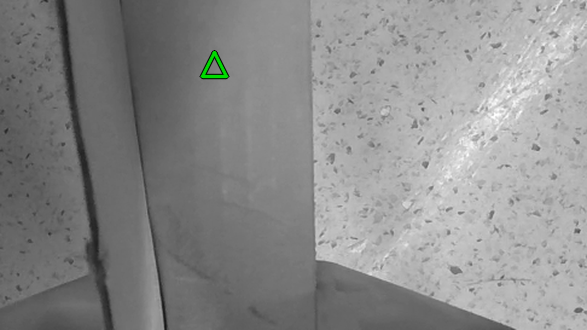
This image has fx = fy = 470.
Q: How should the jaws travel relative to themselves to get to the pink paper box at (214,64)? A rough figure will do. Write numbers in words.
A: Zero inches left, two inches up, zero inches back.
